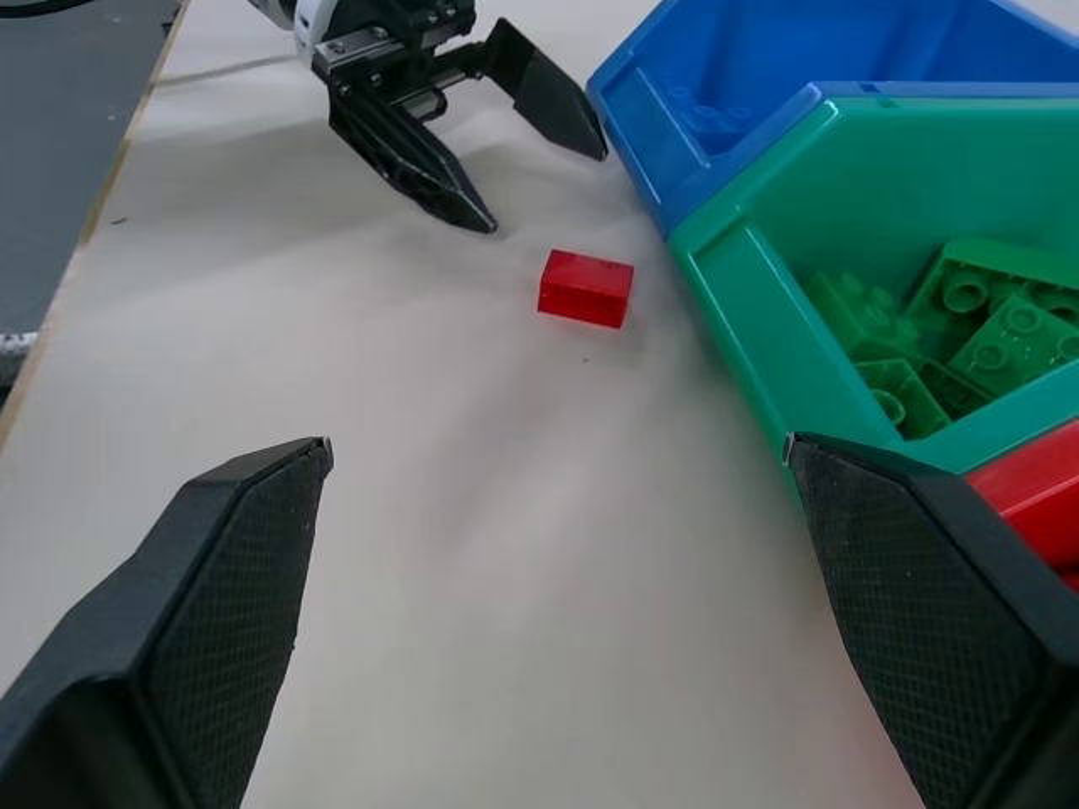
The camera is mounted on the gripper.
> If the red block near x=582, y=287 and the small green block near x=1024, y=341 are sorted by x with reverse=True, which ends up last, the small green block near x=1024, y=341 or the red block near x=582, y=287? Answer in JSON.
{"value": "the red block"}
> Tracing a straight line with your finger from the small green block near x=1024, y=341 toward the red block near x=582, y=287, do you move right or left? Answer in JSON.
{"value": "left"}
